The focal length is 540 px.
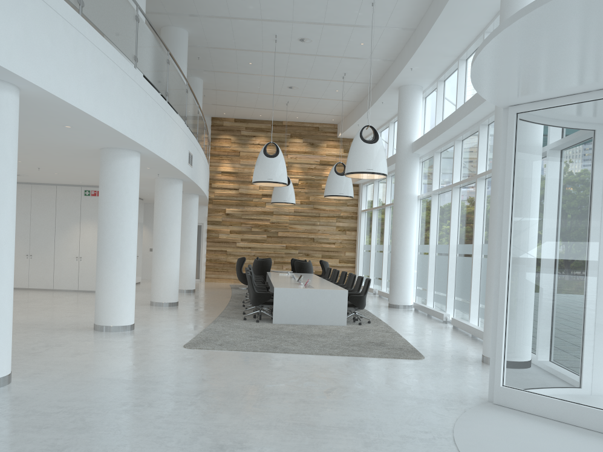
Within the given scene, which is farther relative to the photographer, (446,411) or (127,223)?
(127,223)

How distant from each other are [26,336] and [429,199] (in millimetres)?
10506

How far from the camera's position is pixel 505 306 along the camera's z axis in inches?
218

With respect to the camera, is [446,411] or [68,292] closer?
[446,411]

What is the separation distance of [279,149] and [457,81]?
14.6 feet

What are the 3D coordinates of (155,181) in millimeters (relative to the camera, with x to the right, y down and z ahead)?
(-3556, -1072, 13149)

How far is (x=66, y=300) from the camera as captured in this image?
1338 centimetres

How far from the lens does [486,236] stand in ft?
35.0

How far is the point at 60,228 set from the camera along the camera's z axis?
51.0 feet

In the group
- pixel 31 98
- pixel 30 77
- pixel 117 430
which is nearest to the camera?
pixel 117 430

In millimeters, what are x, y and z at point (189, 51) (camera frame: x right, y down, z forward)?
(-3011, -4672, 14712)

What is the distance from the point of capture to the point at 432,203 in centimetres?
1410

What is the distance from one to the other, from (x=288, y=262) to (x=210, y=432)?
695 inches

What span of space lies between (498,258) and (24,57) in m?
5.20

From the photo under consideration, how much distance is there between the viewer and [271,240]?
72.2ft

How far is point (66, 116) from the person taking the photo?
6.96 m

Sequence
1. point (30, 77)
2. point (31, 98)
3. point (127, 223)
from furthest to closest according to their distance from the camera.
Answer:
1. point (127, 223)
2. point (31, 98)
3. point (30, 77)

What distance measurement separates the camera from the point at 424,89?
50.3 feet

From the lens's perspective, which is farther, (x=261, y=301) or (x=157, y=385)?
(x=261, y=301)

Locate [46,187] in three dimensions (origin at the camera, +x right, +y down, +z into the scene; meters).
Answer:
(-7.35, -1.11, 15.58)

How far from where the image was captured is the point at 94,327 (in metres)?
9.15

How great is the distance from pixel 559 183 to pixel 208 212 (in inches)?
703

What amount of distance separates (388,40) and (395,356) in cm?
855
